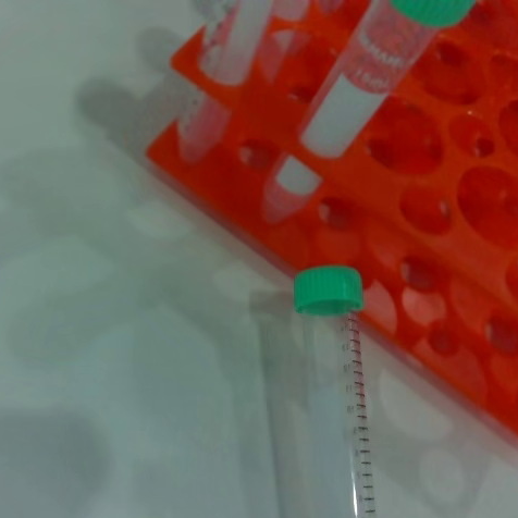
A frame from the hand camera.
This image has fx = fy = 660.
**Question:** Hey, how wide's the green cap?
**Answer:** 2.0 centimeters.

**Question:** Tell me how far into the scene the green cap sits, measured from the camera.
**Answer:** 19.6 centimeters.

